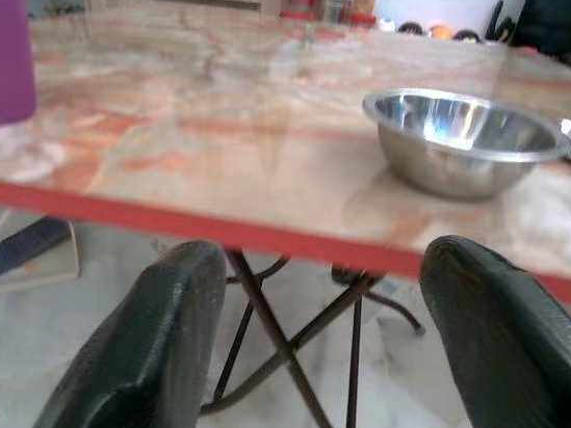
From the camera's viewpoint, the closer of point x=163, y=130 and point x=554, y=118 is point x=163, y=130.
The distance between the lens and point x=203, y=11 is 88.0 centimeters.
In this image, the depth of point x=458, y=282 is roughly 8.4 centimeters.
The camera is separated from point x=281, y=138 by 32.1 centimeters.
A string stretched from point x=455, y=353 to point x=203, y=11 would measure 93.1 centimeters.
